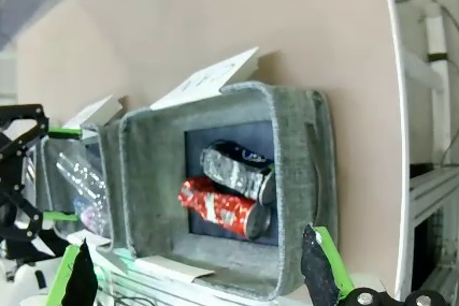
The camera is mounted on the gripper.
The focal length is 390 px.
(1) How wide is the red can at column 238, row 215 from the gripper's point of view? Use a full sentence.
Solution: The width across the red can at column 238, row 215 works out to 4.0 cm.
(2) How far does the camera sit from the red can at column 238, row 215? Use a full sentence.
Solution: The red can at column 238, row 215 is at a depth of 44.9 cm.
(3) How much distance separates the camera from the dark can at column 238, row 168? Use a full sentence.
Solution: The depth of the dark can at column 238, row 168 is 44.8 cm.
